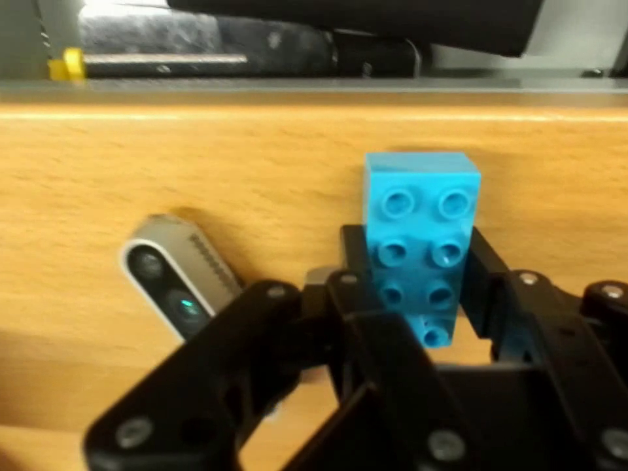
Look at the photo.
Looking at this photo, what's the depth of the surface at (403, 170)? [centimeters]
around 14.1 cm
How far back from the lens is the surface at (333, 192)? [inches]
around 6.6 in
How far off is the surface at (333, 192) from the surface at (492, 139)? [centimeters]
around 5.5 cm
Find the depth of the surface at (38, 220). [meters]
around 0.183 m
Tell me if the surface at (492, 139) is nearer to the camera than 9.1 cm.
nope
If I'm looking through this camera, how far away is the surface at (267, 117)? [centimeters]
around 15.8 cm
